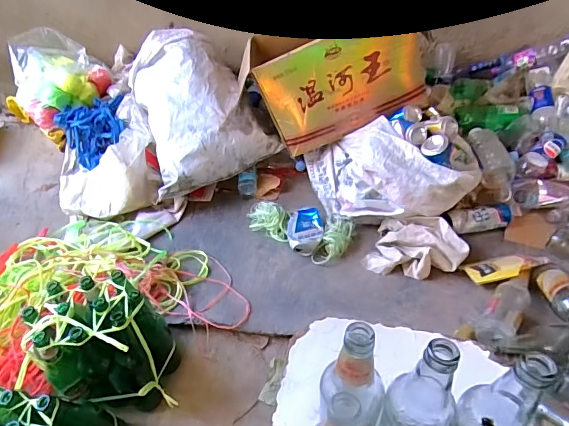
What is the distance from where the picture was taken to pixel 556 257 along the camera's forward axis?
106.2cm

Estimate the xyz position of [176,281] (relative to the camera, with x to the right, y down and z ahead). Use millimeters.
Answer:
(-277, 175, 1009)

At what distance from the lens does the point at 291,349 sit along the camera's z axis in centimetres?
64.0

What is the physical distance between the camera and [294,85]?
3.638 feet

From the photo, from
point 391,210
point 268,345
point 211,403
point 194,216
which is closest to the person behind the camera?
point 211,403

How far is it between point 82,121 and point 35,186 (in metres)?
0.306

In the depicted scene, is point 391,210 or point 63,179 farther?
point 63,179

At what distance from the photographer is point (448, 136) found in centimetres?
108.5

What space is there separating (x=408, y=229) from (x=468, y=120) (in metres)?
0.450

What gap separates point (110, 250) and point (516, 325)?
0.969 metres

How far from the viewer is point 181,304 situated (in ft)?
3.159

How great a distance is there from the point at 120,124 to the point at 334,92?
2.469 ft

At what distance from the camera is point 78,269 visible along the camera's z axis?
1.034 m

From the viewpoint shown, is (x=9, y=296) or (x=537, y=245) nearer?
(x=9, y=296)

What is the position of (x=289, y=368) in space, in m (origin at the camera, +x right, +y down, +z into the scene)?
(0.006, 0.236, 0.616)

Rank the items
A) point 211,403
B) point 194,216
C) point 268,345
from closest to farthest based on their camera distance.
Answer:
point 211,403 → point 268,345 → point 194,216

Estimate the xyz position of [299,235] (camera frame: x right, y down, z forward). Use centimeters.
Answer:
(3.6, 6.2, 111.5)

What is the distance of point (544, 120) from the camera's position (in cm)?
121.0

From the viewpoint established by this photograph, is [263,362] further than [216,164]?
No

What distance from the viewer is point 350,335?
0.384m

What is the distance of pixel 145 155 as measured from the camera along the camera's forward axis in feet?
3.996

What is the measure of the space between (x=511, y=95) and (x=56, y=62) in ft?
5.135

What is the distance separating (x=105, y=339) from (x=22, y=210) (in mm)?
892
